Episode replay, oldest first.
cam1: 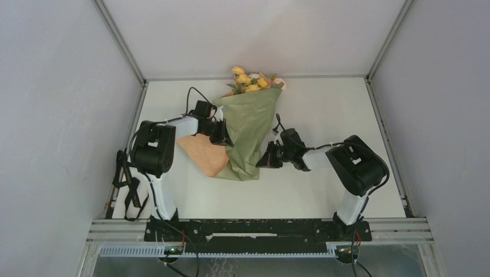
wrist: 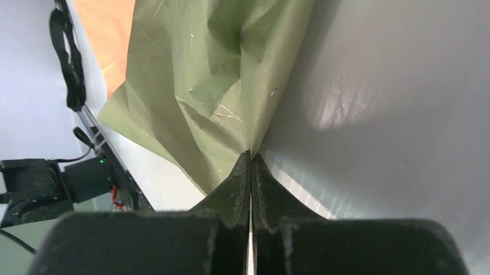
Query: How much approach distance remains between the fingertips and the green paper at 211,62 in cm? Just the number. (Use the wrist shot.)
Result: 2.7
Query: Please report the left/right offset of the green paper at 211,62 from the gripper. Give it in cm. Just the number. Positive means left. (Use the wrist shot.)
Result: +1.9
